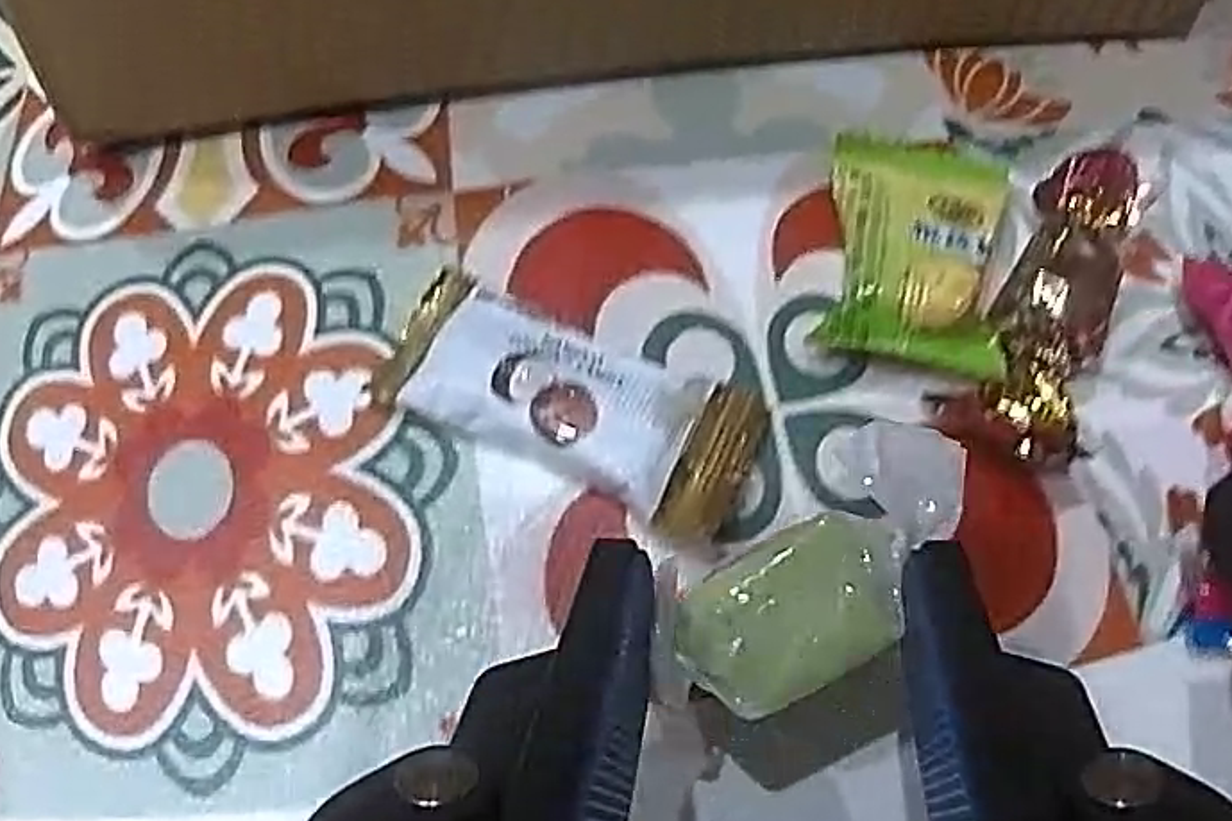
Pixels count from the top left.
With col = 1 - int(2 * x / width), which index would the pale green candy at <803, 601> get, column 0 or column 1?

column 0

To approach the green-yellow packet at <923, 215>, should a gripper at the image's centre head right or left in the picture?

right

